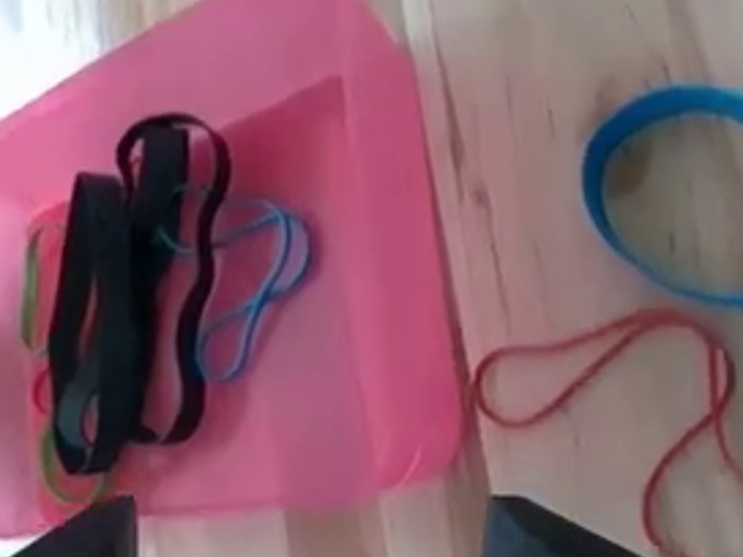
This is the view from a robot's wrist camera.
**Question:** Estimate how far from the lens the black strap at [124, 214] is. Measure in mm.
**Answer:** 392 millimeters.

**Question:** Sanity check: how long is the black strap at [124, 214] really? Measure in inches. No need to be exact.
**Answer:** 6 inches.

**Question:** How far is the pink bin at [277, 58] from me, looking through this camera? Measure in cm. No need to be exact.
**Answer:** 35 centimeters.

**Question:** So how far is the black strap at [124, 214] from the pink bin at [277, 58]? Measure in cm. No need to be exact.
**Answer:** 10 centimeters.

